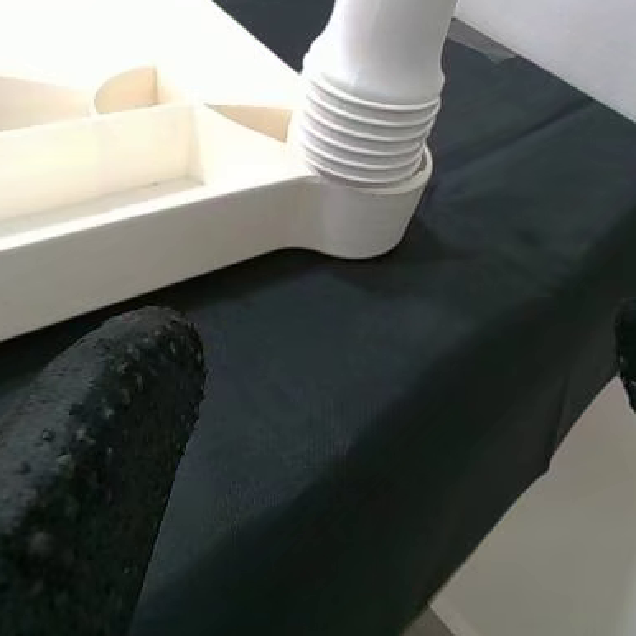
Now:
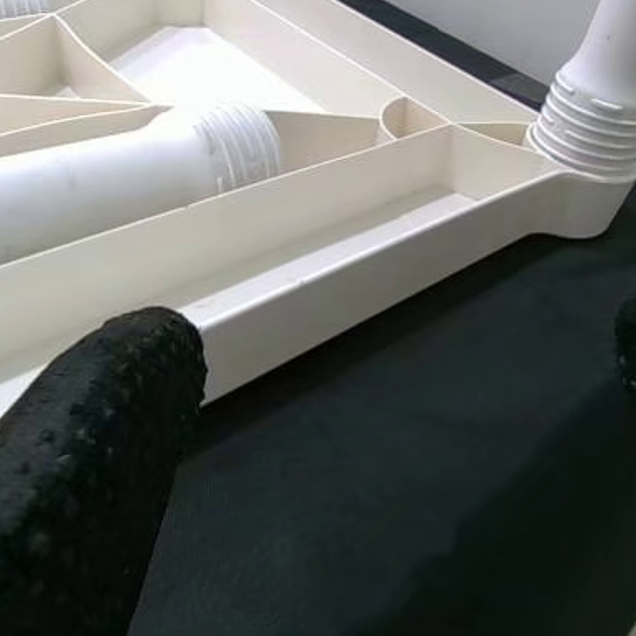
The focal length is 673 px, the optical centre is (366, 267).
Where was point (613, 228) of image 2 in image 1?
[400, 247]
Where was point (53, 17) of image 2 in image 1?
out of view
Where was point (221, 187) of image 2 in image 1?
out of view
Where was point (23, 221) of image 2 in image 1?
out of view
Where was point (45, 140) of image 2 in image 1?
out of view
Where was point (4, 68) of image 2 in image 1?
out of view
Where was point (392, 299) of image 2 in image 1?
[5, 321]
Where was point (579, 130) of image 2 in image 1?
[336, 123]
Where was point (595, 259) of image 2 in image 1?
[348, 286]
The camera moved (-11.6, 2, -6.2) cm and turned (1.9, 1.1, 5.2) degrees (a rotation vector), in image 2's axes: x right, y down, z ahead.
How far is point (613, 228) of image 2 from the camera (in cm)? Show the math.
Same point in image 1: (400, 247)
Lens distortion: small
Without the rotation = (400, 247) rotated by (-1.9, -1.1, -5.2) degrees = (386, 267)
Parallax in x = 386 - 613 = -227 px
Pixels from centre = 386 - 366 = 20 px
Depth = (focal length * move right - pixels from centre * move ahead) / parallax = (673 * (-11.6) - 20 * (-6.2)) / (-227) = (-7806.8 - (-124)) / (-227) = -7682.8 / (-227) = 33.8 cm
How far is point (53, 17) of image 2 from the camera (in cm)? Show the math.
Same point in image 1: out of view, so can't triangulate
Depth ~ 31.4 cm
